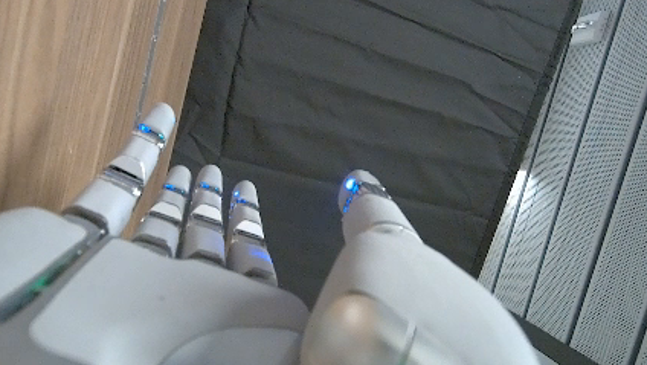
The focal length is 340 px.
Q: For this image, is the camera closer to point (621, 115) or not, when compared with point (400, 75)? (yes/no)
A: No.
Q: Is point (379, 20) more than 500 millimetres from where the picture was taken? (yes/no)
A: Yes.
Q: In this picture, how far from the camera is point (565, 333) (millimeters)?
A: Its depth is about 1617 millimetres.
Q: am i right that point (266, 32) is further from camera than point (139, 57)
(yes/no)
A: Yes.
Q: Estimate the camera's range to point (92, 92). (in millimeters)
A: Somewhere near 211 millimetres.
